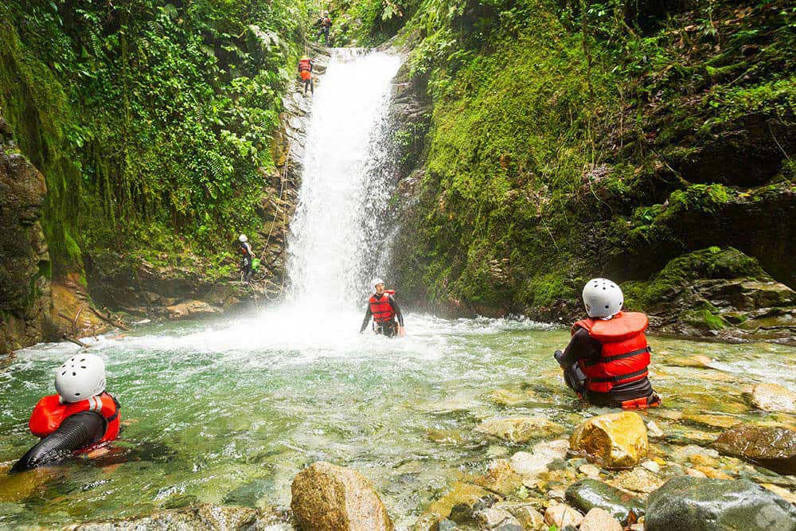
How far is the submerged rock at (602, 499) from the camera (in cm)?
195.0
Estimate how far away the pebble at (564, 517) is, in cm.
189.3
